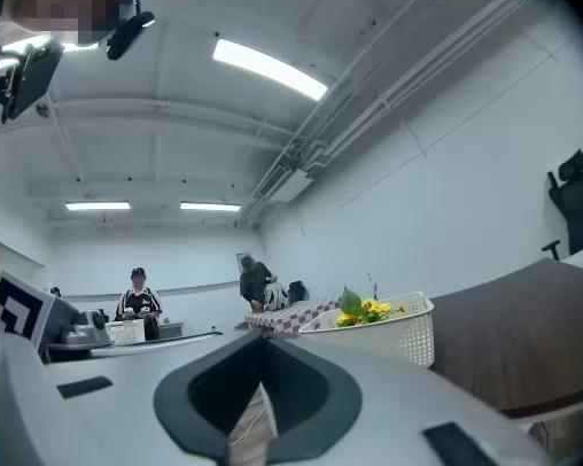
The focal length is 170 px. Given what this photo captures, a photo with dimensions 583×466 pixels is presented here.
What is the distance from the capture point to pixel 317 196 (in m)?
3.397

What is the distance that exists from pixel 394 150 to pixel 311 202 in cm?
176.1

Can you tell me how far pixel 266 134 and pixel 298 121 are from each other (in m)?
0.596

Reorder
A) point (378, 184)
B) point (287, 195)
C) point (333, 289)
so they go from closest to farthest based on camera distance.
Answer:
point (378, 184) → point (333, 289) → point (287, 195)

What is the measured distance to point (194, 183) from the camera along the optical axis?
3098 mm

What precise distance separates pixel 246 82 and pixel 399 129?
7.110 ft

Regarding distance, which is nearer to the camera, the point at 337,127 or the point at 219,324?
the point at 337,127

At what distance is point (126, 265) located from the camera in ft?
8.845

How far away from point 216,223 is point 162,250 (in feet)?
4.959

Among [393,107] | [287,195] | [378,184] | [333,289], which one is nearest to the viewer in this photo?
[393,107]

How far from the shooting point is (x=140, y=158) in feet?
6.903

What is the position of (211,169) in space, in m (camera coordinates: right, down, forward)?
(-1.479, -1.236, 2.962)

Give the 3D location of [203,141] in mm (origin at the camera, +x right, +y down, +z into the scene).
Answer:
(-1364, -1503, 2390)

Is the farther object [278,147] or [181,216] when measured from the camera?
[181,216]

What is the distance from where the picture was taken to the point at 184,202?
2735 mm

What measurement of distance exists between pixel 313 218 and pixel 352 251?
1.057 metres

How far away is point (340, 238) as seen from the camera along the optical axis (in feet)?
9.849

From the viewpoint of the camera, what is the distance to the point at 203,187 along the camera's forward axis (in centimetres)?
324.9

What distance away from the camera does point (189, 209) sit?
3668 mm

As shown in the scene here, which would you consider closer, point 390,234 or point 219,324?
point 390,234

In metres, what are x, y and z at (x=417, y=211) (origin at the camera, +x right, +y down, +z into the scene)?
(1.621, -0.280, 2.046)

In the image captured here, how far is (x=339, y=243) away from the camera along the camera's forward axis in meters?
3.021

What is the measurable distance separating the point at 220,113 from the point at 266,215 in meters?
2.998
